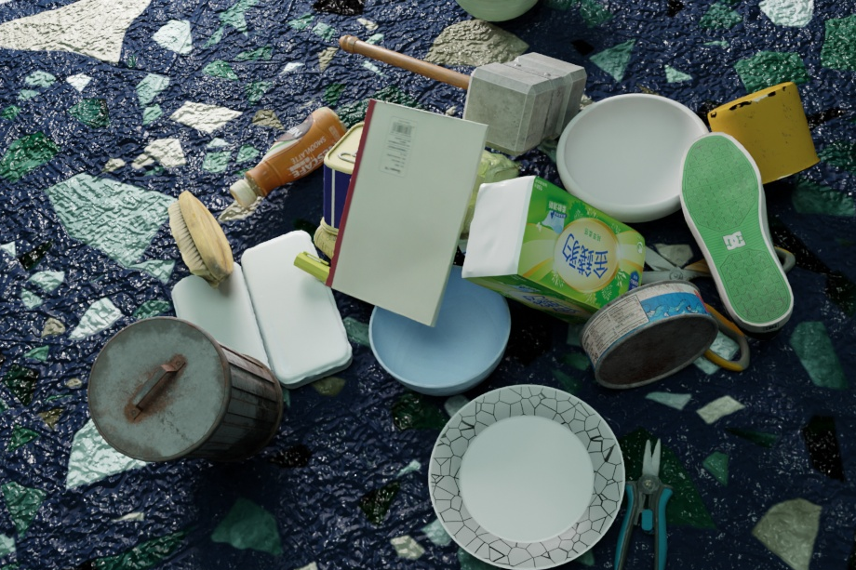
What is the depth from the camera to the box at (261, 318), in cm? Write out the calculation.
Edge pixels: (174, 310), (317, 252)
Physical size across the view ≈ 18.1 cm
Size in pixels = √((317 − 174)² + (310 − 252)²) = 154 px
Focal length ≈ 850 px
Distance from the camera = focal length × physical size / size in pixels = 850 × 18.1 / 154 = 99.9 cm
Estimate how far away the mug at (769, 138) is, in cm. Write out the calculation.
Edge pixels: (710, 130), (800, 98)
Physical size across the view ≈ 10.8 cm
Size in pixels = √((800 − 710)² + (130 − 98)²) = 96 px
Distance from the camera = focal length × physical size / size in pixels = 850 × 10.8 / 96 = 95.6 cm
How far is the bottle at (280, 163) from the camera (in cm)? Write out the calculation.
Edge pixels: (232, 197), (340, 120)
Physical size across the view ≈ 17.1 cm
Size in pixels = √((340 − 232)² + (197 − 120)²) = 133 px
Distance from the camera = focal length × physical size / size in pixels = 850 × 17.1 / 133 = 109.3 cm
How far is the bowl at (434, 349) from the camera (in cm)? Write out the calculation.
Edge pixels: (382, 368), (507, 303)
Physical size across the view ≈ 15.4 cm
Size in pixels = √((507 − 382)² + (368 − 303)²) = 141 px
Distance from the camera = focal length × physical size / size in pixels = 850 × 15.4 / 141 = 92.8 cm
